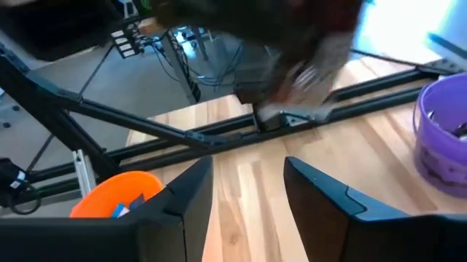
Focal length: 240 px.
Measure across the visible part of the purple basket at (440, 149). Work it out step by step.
Real size ≈ 15.2 cm
Edges: (440, 81), (440, 189)
Size in the image = 189 − 81 = 108 px
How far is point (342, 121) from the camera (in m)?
0.47
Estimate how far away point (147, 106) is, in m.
2.33
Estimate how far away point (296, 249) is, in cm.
33.1
